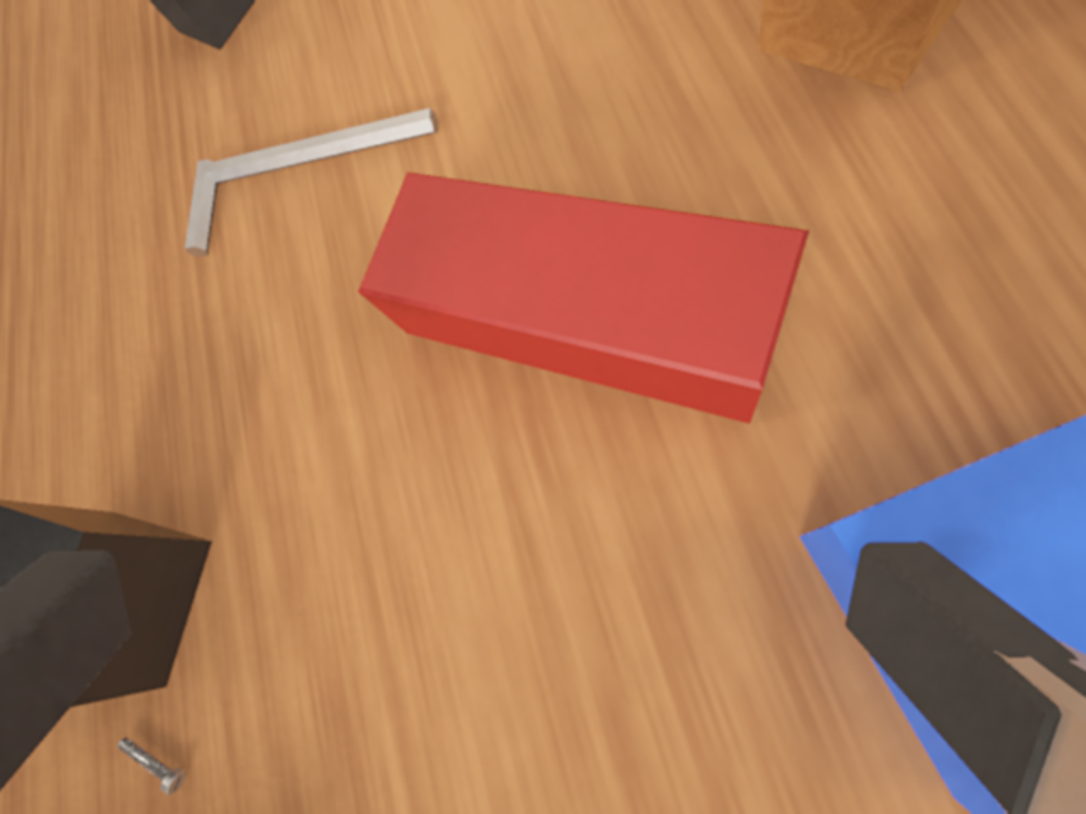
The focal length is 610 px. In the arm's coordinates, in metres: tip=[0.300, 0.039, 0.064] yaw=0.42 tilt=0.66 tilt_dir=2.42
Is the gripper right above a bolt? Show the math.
Bolt: at (155, 767)
Where the gripper would land if lowered straight down: (561, 584)
Gap right in the picture ~ -0.105 m
Gap up in the picture ~ -0.043 m
Picture right, in the arm's axes = (cos(yaw), sin(yaw)) = (cos(0.42), sin(0.42)) = (0.913, 0.408)
Picture up, in the arm's axes = (-sin(yaw), cos(yaw)) = (-0.408, 0.913)
Move = gap right * picture right + gap up * picture up = -0.105 * (0.913, 0.408) + (-0.043) * (-0.408, 0.913) = (-0.078, -0.082) m
Target = tip + move = (0.300, 0.039) + (-0.078, -0.082) = (0.222, -0.043) m
Distance to move = sqrt((-0.078)**2 + (-0.082)**2) = 0.113 m
Lined up (within 0.02 m)? 0.113 >= 0.02, so no
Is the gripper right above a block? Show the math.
Block: at (589, 287)
Where the gripper would land if lowered straight down: (561, 584)
Gap right in the picture ~ 0.015 m
Gap up in the picture ~ 0.057 m
Picture right, in the arm's axes = (cos(yaw), sin(yaw)) = (cos(0.42), sin(0.42)) = (0.913, 0.408)
Picture up, in the arm's axes = (-sin(yaw), cos(yaw)) = (-0.408, 0.913)
Move = gap right * picture right + gap up * picture up = 0.015 * (0.913, 0.408) + 0.057 * (-0.408, 0.913) = (-0.010, 0.058) m
Target = tip + move = (0.300, 0.039) + (-0.010, 0.058) = (0.290, 0.097) m
Distance to move = sqrt((-0.010)**2 + 0.058**2) = 0.059 m
Lined up (within 0.02 m)? 0.059 >= 0.02, so no
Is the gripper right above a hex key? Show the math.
Hex key: at (289, 160)
Where the gripper would land if lowered straight down: (561, 584)
Gap right in the picture ~ -0.080 m
Gap up in the picture ~ 0.129 m
Picture right, in the arm's axes = (cos(yaw), sin(yaw)) = (cos(0.42), sin(0.42)) = (0.913, 0.408)
Picture up, in the arm's axes = (-sin(yaw), cos(yaw)) = (-0.408, 0.913)
Move = gap right * picture right + gap up * picture up = -0.080 * (0.913, 0.408) + 0.129 * (-0.408, 0.913) = (-0.126, 0.085) m
Target = tip + move = (0.300, 0.039) + (-0.126, 0.085) = (0.174, 0.124) m
Distance to move = sqrt((-0.126)**2 + 0.085**2) = 0.152 m
Lined up (within 0.02 m)? 0.152 >= 0.02, so no
